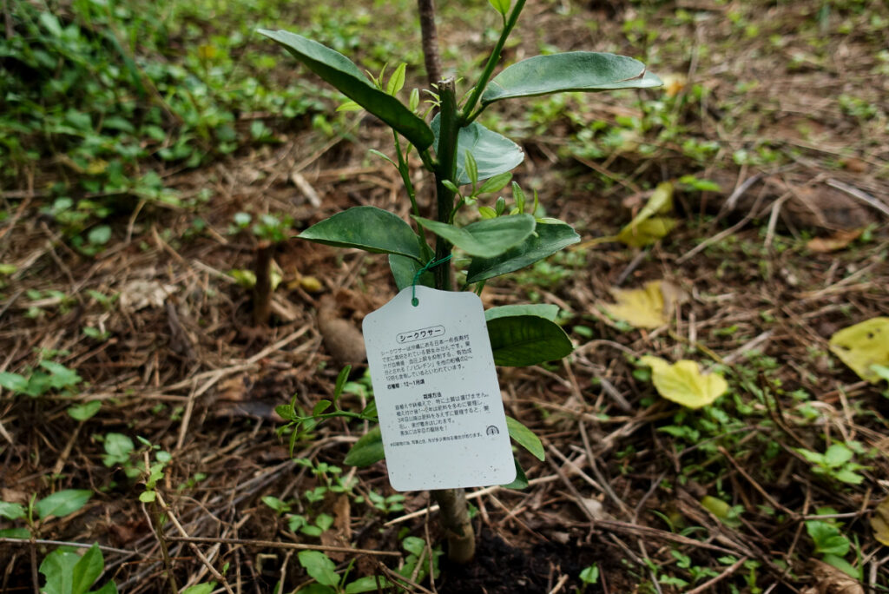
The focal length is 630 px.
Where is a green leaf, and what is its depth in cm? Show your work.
Position in the image: (569, 75)
Endpoints: (489, 83), (656, 76)
Apparent size = √((656 − 489)² + (83 − 76)²) = 167 px
Real size ≈ 8.0 cm
Distance = focal length × real size / apparent size = 630 × 8.0 / 167 = 30.2 cm
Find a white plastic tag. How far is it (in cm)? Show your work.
Position in the image: (438, 392)
Endpoints: (415, 288), (459, 485)
Apparent size = √((459 − 415)² + (485 − 288)²) = 202 px
Real size ≈ 10.5 cm
Distance = focal length × real size / apparent size = 630 × 10.5 / 202 = 32.7 cm
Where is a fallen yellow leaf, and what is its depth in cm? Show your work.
Position in the image: (684, 381)
Endpoints: (639, 359), (721, 395)
Apparent size = √((721 − 639)² + (395 − 359)²) = 90 px
Real size ≈ 7.3 cm
Distance = focal length × real size / apparent size = 630 × 7.3 / 90 = 51.1 cm
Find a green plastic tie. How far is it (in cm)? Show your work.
Position in the image: (420, 273)
Endpoints: (411, 304), (450, 254)
Apparent size = √((450 − 411)² + (304 − 254)²) = 63 px
Real size ≈ 3.3 cm
Distance = focal length × real size / apparent size = 630 × 3.3 / 63 = 33.0 cm
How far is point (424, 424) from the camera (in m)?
0.331
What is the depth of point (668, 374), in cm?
52.9
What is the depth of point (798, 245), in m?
0.696
